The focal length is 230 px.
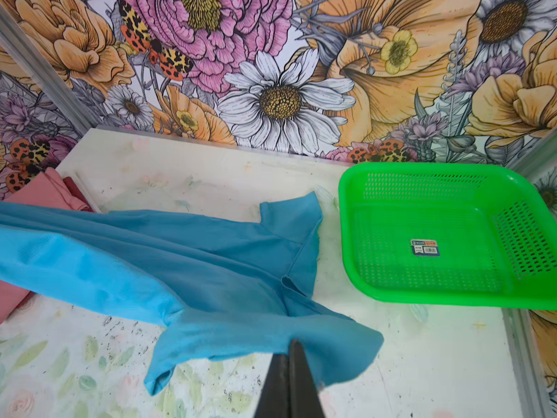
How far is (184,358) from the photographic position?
0.120m

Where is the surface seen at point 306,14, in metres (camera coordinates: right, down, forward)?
(0.049, -0.312, 0.418)

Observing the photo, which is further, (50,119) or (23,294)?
(50,119)

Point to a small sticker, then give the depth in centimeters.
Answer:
[424, 247], 47.8 centimeters

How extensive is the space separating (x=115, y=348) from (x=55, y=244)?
32.6 cm

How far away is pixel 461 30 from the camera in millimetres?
373

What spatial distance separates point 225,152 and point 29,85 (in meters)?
0.517

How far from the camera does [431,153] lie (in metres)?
0.556

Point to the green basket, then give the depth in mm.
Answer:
(525, 235), 420 mm

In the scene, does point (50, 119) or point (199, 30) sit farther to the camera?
point (50, 119)

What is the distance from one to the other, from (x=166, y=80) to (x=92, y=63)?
192 millimetres

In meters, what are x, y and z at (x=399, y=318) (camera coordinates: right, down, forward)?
(0.226, 0.193, 0.418)

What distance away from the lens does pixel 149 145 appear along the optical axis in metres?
0.704

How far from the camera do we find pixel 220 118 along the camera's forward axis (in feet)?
2.131

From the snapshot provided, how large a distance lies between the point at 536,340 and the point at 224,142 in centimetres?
83.9

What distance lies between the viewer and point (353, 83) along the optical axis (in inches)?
18.99

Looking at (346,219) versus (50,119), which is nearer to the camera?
(346,219)

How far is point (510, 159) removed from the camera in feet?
1.682

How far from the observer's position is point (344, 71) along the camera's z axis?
0.470 metres
